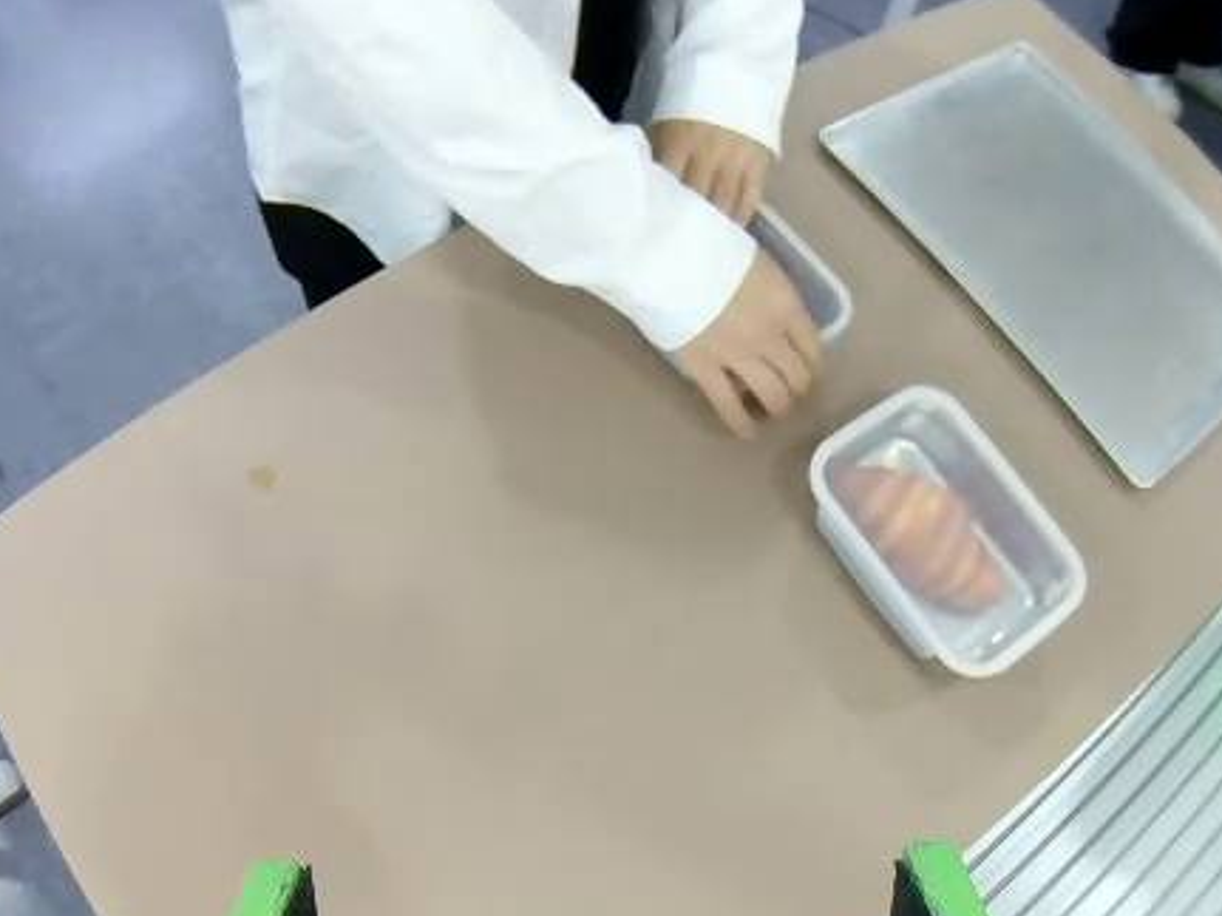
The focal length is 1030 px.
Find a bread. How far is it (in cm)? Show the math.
Pixel: (920, 523)
Edge pixels: (873, 466), (988, 607)
Apparent span = √((988 − 873)² + (607 − 466)²) = 182 px
Physical span ≈ 13.0 cm
Distance from the camera = focal length × physical span ÷ apparent span = 1030 × 13.0 ÷ 182 = 73.6 cm
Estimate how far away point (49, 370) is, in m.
1.663
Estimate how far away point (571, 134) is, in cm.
54.6
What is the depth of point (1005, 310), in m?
0.786
